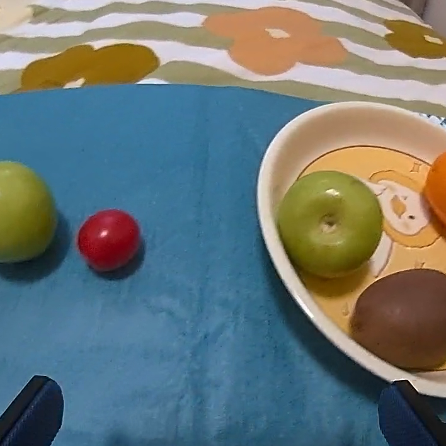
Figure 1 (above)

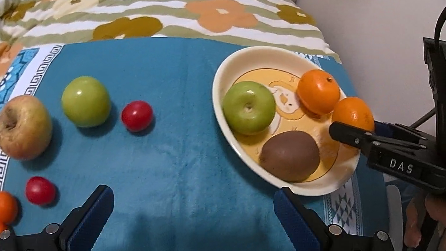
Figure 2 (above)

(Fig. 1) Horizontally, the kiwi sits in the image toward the right.
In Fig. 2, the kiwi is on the right.
